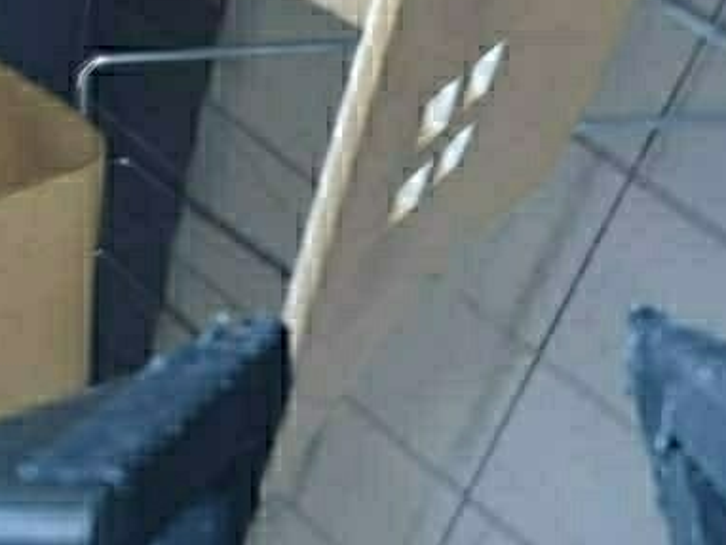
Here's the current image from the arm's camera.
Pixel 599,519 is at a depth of 1.45 m.
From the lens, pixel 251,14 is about 1.48 m away.
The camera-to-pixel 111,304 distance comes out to 1.89 m.
